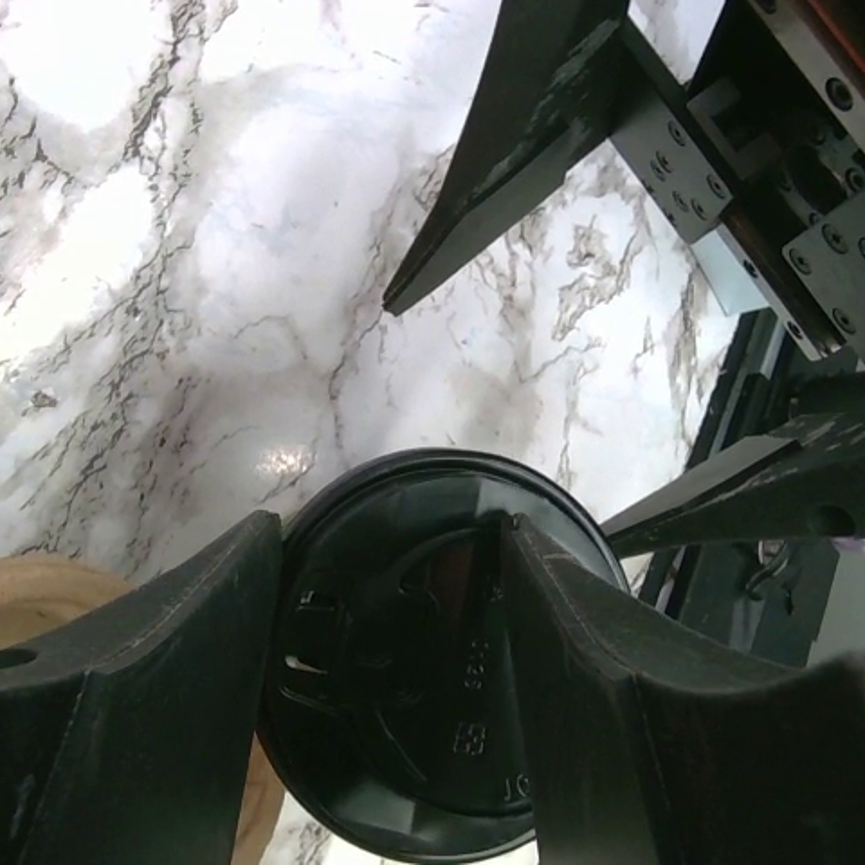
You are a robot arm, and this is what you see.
fingertips → the round black plastic lid ... 40 mm
